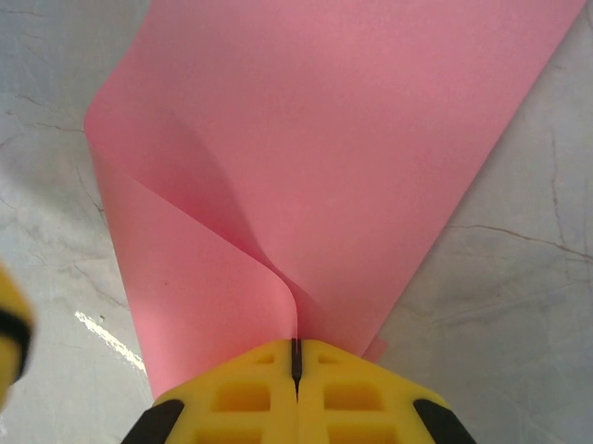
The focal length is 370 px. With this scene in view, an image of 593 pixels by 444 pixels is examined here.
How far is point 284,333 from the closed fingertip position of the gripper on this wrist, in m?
0.007

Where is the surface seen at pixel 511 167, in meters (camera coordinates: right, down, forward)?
(0.045, -0.011, 0.074)

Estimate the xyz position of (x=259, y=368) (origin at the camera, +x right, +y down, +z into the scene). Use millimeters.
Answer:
(-7, 30, 74)

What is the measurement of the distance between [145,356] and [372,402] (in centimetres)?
7.6

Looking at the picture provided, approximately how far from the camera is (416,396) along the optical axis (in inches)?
2.47

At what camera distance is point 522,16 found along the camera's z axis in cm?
7.0

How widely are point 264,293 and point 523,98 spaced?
0.237 feet

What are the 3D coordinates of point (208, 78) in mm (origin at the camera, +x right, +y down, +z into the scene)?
(-22, -38, 94)

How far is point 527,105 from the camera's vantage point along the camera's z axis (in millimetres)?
72

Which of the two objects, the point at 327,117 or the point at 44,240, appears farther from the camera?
the point at 44,240

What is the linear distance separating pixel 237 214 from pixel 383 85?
0.154ft

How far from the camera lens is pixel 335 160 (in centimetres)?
8.5

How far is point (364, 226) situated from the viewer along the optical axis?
0.09 m

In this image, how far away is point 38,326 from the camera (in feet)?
0.42

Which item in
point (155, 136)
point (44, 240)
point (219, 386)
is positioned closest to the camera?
point (219, 386)

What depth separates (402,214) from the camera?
8.2cm

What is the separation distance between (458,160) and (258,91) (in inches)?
1.95

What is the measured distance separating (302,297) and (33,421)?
0.12 m

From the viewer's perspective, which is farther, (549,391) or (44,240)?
(44,240)

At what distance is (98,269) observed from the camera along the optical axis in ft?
0.38

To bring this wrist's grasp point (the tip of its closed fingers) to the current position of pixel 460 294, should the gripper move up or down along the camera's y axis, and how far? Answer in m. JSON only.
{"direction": "up", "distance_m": 0.019}

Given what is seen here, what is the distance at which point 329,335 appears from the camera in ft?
0.30

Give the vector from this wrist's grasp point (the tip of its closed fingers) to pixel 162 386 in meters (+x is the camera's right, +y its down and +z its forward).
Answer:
(-0.041, 0.015, 0.018)

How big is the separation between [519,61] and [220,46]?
2.68 inches

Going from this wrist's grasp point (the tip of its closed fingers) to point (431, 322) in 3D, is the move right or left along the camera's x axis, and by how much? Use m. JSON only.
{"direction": "right", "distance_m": 0.030}

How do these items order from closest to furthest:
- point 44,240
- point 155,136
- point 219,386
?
point 219,386, point 155,136, point 44,240

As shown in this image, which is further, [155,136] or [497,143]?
[155,136]
